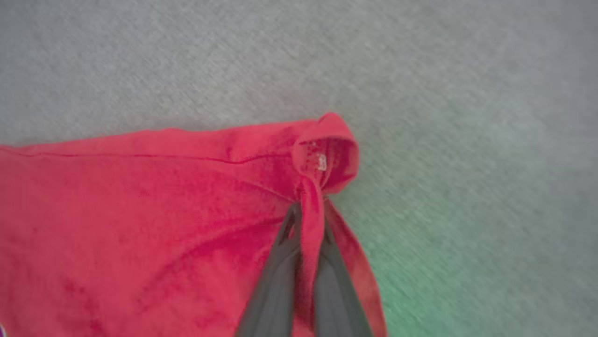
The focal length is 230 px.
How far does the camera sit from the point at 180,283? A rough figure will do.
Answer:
About 120mm
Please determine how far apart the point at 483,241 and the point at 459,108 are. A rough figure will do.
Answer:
About 64mm
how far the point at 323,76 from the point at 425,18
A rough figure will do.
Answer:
About 59mm
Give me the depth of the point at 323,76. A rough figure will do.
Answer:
About 114mm
